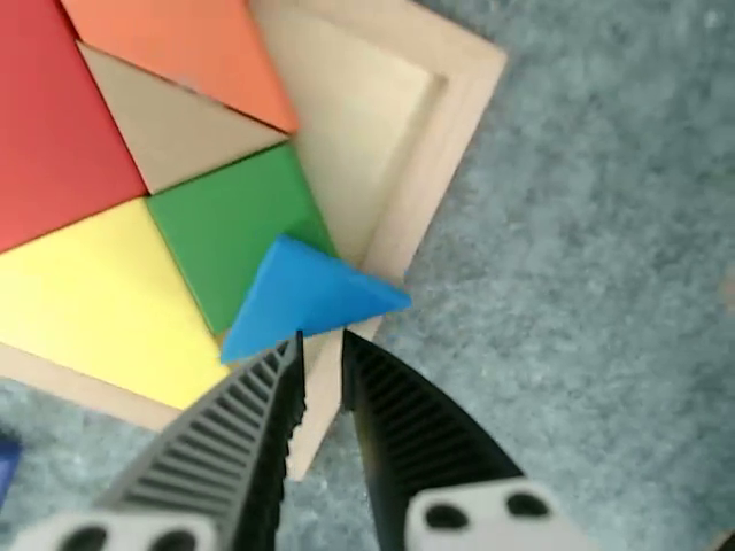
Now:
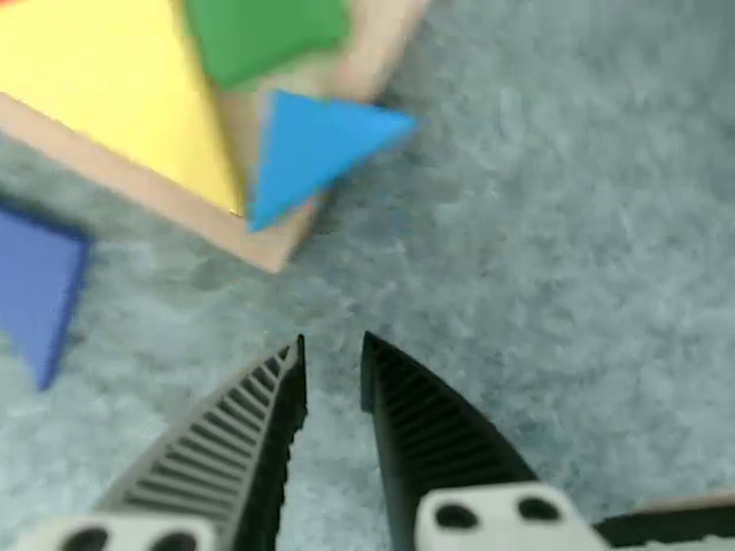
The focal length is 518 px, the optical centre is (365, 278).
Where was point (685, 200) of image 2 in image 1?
[564, 458]
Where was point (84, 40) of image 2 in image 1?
[21, 288]
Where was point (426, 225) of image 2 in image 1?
[348, 459]
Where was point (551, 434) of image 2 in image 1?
out of view
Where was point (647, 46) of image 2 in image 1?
[547, 343]
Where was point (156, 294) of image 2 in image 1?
[85, 495]
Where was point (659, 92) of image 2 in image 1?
[553, 378]
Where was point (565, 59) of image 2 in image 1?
[479, 344]
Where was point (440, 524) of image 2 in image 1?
on the gripper
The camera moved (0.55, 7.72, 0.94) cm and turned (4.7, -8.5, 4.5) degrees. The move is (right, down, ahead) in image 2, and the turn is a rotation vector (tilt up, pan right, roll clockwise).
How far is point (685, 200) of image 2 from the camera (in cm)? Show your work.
Same point in image 1: (564, 458)
Lens distortion: small
Corrected for the turn = (564, 458) rotated by (-4.7, 8.5, -4.5) degrees = (684, 502)
Disparity in y = 502 - 200 = 302 px
Pixels from centre = 502 - 278 = 224 px
Depth = (focal length * move down - pixels from centre * move ahead) / disparity = (518 * 7.72 - 224 * 0.94) / 302 = (3998.96 - 210.56) / 302 = 3788.4 / 302 = 12.5 cm
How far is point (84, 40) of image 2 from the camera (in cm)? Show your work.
Same point in image 1: (21, 288)
Lens distortion: small
Corrected for the turn = (21, 288) rotated by (-4.7, 8.5, -4.5) degrees = (124, 350)
Disparity in y = 350 - 40 = 310 px
Pixels from centre = 350 - 278 = 72 px
Depth = (focal length * move down - pixels from centre * move ahead) / disparity = (518 * 7.72 - 72 * 0.94) / 310 = (3998.96 - 67.68) / 310 = 3931.28 / 310 = 12.7 cm
